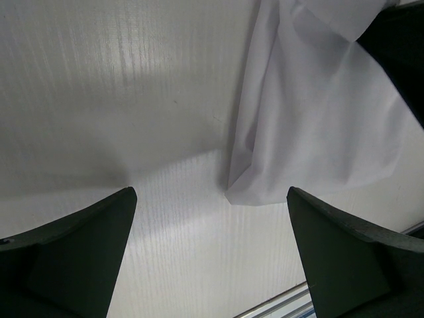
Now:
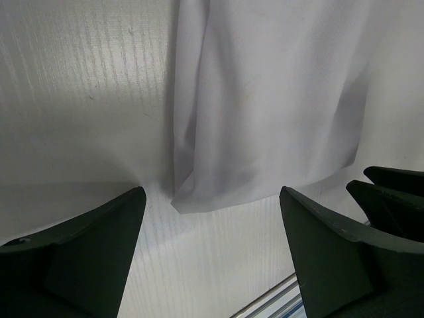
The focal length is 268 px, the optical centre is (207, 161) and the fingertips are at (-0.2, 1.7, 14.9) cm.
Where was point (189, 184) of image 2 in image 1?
[245, 180]
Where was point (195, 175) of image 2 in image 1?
[251, 173]
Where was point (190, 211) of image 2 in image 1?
[241, 203]
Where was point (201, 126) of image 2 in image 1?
[260, 131]
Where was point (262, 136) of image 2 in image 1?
[312, 143]
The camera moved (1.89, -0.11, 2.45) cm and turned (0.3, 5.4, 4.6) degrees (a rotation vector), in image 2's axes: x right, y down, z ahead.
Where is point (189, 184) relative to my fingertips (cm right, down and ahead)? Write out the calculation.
In image 1: (245, 180)
Lens distortion: small
With the camera's turn undone = (245, 180) rotated by (-0.3, -5.4, -4.6) degrees = (221, 179)
Parallax in x = 221 − 189 = 32 px
Pixels from centre = 221 − 207 = 14 px
Depth = (focal length × move right − pixels from centre × move ahead) ÷ parallax = (268 × 1.89 − 14 × 2.45) ÷ 32 = (506.52 − 34.3) ÷ 32 = 472.22 ÷ 32 = 14.8 cm
Right of the camera = (x − centre x) × depth ÷ focal length = (189 − 207) × 14.8 ÷ 268 = -1.0 cm
Down from the camera = (y − centre y) × depth ÷ focal length = (184 − 161) × 14.8 ÷ 268 = 1.3 cm
From the fingertips = (right, down, depth) − fingertips = (-1.0, 1.3, 14.8) − (-0.2, 1.7, 14.9) = (-0.8, -0.4, -0.1) cm
Is that point where the fingertips would close? yes
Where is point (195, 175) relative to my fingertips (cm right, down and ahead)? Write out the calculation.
In image 1: (251, 173)
Lens distortion: small
With the camera's turn undone = (251, 173) rotated by (-0.3, -5.4, -4.6) degrees = (226, 172)
Parallax in x = 226 − 195 = 31 px
Pixels from centre = 226 − 207 = 19 px
Depth = (focal length × move right − pixels from centre × move ahead) ÷ parallax = (268 × 1.89 − 19 × 2.45) ÷ 31 = (506.52 − 46.55) ÷ 31 = 459.97 ÷ 31 = 14.8 cm
Right of the camera = (x − centre x) × depth ÷ focal length = (195 − 207) × 14.8 ÷ 268 = -0.7 cm
Down from the camera = (y − centre y) × depth ÷ focal length = (175 − 161) × 14.8 ÷ 268 = 0.8 cm
From the fingertips = (right, down, depth) − fingertips = (-0.7, 0.8, 14.8) − (-0.2, 1.7, 14.9) = (-0.5, -0.9, -0.1) cm
Is that point where the fingertips would close? maybe
